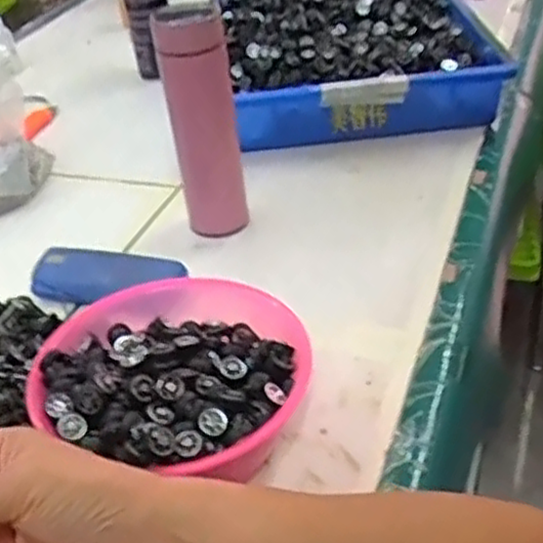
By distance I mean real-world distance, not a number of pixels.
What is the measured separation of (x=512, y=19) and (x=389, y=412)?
1071 millimetres

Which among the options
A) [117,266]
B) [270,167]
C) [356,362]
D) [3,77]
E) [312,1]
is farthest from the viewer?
[312,1]

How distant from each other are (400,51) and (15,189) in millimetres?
504

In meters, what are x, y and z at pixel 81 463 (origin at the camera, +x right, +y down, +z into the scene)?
(-0.091, 0.092, 0.357)

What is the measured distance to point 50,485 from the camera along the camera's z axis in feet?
1.11

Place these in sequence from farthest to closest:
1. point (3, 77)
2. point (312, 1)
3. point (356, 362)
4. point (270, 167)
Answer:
point (312, 1)
point (3, 77)
point (270, 167)
point (356, 362)

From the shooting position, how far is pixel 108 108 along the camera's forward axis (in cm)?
111.8

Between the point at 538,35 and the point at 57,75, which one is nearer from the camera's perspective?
the point at 57,75

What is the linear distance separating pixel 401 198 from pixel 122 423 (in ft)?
1.38

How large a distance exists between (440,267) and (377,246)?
0.218 ft

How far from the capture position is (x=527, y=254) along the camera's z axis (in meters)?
1.43

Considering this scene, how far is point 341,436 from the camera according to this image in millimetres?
558

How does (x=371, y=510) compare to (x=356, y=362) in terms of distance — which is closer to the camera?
(x=371, y=510)

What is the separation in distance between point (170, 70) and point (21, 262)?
25.4 cm

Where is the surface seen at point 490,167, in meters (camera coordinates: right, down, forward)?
(0.252, -0.120, 0.883)

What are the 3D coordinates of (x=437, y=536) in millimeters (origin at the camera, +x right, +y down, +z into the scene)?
(77, 122, 344)

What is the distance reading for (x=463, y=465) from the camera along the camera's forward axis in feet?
3.98

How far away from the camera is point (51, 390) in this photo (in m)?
0.51

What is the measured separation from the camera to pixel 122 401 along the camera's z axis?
490mm

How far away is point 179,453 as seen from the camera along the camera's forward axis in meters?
0.46

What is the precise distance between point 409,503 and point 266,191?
0.51 meters

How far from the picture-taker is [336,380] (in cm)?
60.8

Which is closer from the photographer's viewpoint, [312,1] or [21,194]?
[21,194]
